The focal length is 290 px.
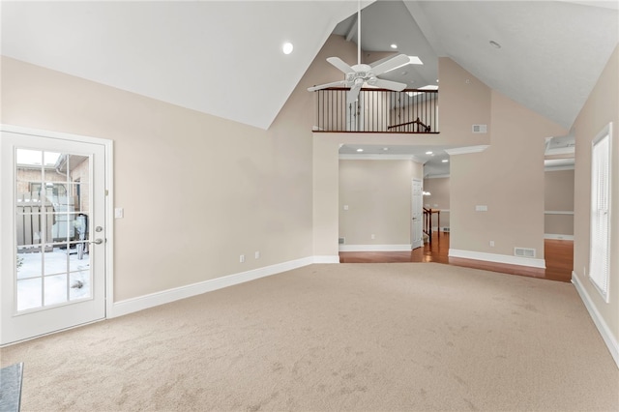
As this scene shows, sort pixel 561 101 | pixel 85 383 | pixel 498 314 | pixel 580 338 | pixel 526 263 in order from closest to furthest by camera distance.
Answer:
pixel 85 383 < pixel 580 338 < pixel 498 314 < pixel 561 101 < pixel 526 263

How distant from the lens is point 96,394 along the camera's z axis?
2020 millimetres

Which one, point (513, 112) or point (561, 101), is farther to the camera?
point (513, 112)

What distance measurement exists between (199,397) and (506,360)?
2.48m

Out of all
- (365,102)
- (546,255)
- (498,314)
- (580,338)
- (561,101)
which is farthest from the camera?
(365,102)

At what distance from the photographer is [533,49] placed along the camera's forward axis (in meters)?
3.82

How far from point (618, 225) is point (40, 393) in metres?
4.91

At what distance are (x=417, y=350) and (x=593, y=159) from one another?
3.40 meters

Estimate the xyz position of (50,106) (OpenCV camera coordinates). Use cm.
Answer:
(-266, -102, 295)

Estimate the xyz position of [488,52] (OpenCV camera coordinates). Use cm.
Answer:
(305, -261, 489)

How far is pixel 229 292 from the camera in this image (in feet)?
14.1

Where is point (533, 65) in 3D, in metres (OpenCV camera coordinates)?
(3.26, -2.05, 4.18)

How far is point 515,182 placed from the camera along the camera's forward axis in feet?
20.5

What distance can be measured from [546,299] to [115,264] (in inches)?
224

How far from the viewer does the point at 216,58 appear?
371 cm

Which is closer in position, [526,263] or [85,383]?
[85,383]

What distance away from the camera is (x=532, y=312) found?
3.51 meters

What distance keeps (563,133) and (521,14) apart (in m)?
3.61

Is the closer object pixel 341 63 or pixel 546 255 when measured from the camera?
pixel 341 63

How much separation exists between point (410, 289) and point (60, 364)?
13.7 feet

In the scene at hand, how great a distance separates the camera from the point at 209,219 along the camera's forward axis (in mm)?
4359

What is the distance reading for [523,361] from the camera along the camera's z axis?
7.97ft

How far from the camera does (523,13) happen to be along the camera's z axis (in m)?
3.39
